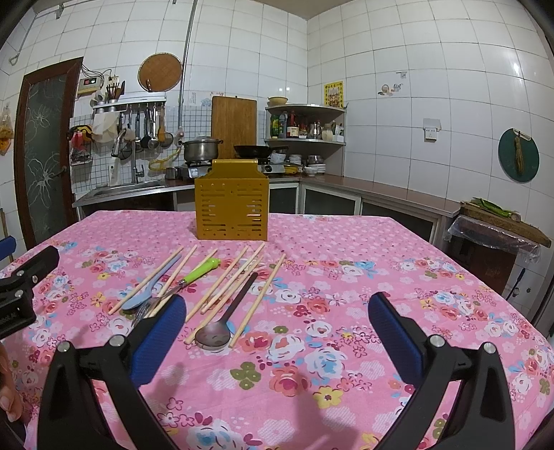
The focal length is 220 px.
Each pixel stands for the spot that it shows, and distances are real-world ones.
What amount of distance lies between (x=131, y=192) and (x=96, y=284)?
3.026 ft

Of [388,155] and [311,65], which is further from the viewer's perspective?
[311,65]

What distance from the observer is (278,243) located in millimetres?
445

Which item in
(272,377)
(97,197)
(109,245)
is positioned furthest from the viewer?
(97,197)

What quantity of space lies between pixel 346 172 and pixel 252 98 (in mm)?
1116

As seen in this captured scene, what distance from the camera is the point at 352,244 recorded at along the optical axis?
1.525 ft

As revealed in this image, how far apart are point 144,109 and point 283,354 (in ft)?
5.820

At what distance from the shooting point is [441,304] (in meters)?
0.247

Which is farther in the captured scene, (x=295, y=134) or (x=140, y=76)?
(x=295, y=134)

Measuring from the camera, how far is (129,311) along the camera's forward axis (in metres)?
0.218

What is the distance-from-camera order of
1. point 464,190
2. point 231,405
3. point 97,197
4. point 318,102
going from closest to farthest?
point 231,405 < point 97,197 < point 464,190 < point 318,102

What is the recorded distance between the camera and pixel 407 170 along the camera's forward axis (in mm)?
1446

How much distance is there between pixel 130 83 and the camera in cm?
116.0

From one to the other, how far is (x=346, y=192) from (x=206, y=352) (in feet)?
4.120

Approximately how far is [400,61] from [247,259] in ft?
6.306

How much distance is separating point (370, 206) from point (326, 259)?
3.046ft

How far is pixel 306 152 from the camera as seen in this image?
2.160 metres

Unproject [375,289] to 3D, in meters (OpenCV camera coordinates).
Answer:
(0.147, 0.095, 0.297)

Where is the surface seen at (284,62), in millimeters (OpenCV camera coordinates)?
(83, -1709, 1862)

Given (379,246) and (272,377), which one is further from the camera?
(379,246)

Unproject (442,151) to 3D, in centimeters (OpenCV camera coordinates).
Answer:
(116.3, -52.4, 117.3)

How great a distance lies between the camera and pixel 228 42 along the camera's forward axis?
1476mm

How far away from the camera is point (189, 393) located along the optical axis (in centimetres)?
13.6
